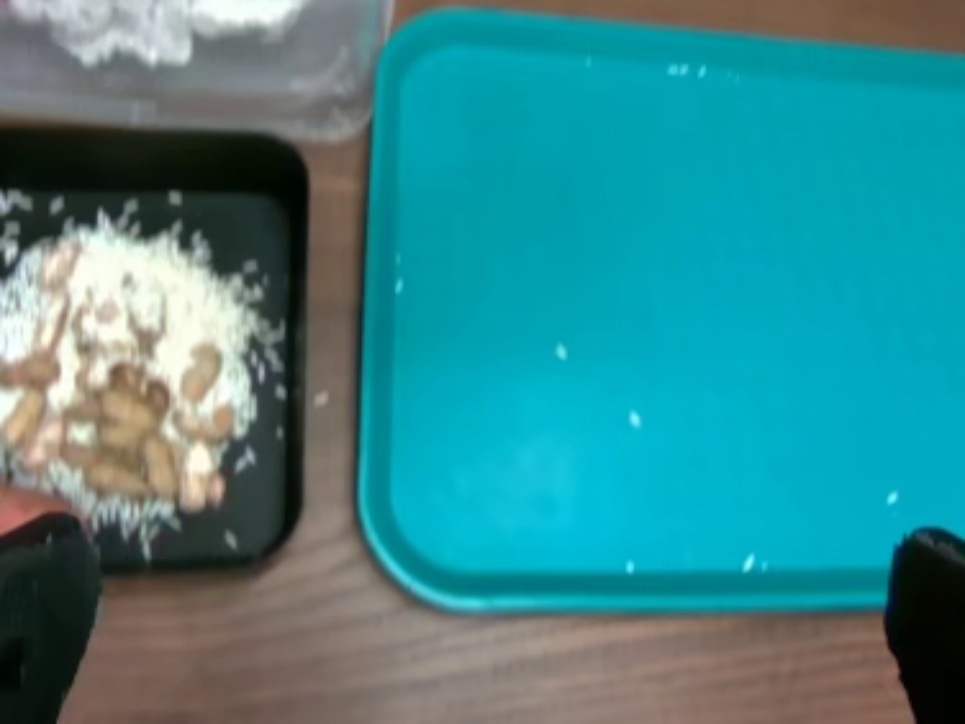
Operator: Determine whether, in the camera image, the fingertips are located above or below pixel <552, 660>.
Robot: The fingertips appear above pixel <552, 660> in the camera image.
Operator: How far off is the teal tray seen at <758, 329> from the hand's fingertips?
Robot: The teal tray seen at <758, 329> is 346mm away.
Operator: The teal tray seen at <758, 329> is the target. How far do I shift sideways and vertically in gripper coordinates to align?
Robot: The gripper should go 130mm right and 139mm down.
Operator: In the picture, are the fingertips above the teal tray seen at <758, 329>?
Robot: No.
